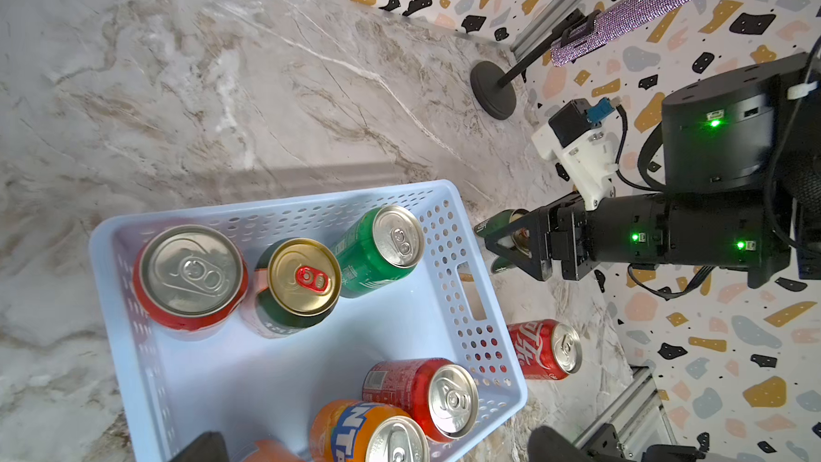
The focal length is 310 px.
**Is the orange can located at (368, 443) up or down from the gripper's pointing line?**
down

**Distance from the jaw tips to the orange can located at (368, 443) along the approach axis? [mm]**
80

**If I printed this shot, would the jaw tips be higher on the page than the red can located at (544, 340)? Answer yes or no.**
No.

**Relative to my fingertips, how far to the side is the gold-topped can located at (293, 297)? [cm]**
5.7 left

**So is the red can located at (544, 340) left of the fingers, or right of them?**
right

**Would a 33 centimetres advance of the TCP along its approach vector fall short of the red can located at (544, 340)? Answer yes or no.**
No.

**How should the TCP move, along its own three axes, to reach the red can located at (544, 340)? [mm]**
187 right, 136 down, 214 forward

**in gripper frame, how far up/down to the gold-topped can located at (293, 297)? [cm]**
2.6 down

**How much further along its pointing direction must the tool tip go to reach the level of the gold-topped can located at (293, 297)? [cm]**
12.1

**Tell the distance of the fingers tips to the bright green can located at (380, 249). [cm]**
17.6

